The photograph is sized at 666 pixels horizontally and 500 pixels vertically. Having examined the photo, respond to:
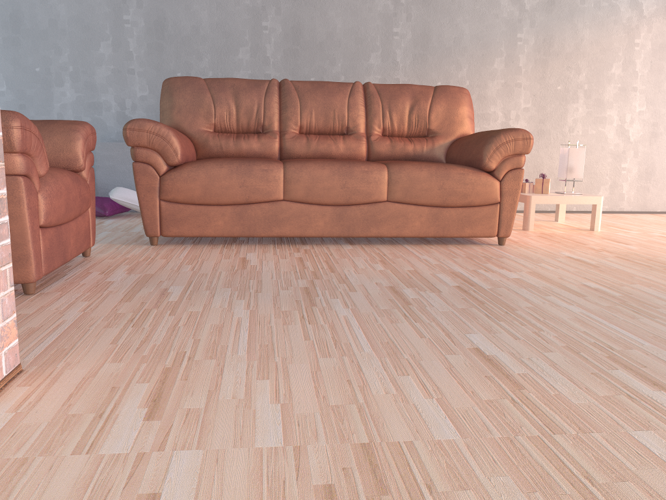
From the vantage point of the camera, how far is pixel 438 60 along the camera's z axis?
187 inches

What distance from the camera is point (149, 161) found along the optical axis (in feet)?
9.63

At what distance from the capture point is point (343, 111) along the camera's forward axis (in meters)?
3.70

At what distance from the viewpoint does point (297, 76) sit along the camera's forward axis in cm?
463

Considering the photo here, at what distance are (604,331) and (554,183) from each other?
11.8 ft

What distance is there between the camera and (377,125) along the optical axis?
3.73 meters

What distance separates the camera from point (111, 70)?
14.6 ft

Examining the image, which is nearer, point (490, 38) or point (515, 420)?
point (515, 420)

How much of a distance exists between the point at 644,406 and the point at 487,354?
0.39 meters

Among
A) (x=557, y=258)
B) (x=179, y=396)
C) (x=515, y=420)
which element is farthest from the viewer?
(x=557, y=258)

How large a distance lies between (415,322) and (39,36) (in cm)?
401

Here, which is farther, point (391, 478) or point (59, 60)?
point (59, 60)

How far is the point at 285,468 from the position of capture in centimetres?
96

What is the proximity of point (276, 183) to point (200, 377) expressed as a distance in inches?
71.6

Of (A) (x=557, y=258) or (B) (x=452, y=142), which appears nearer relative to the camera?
(A) (x=557, y=258)

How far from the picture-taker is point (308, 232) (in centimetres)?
310

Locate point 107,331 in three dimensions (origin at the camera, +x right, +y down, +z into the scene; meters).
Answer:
(-0.64, 0.23, 1.64)

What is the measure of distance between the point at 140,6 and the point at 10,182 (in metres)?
3.05

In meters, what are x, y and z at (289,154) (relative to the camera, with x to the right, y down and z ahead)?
(-0.27, -0.59, 3.60)

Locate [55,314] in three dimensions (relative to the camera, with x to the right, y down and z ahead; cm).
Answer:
(-86, 20, 180)

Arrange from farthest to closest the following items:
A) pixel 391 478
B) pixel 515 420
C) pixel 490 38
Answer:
pixel 490 38, pixel 515 420, pixel 391 478

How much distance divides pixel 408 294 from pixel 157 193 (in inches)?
60.0

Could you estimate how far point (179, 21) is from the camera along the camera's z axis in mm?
4457
